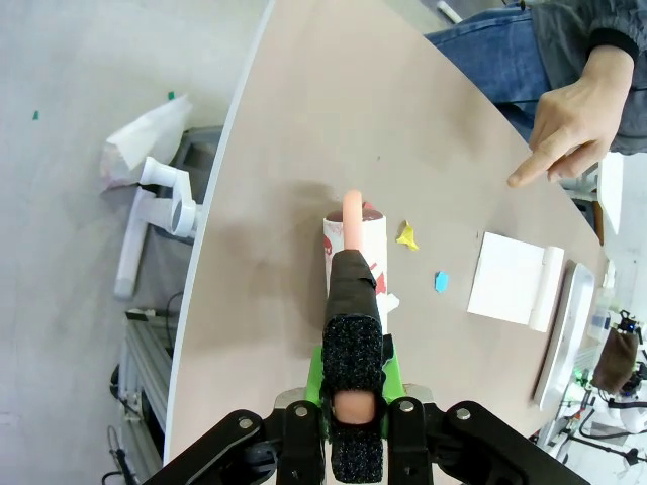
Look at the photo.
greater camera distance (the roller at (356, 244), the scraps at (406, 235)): the scraps
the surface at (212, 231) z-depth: 8.9 inches
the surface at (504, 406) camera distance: 23.2 inches
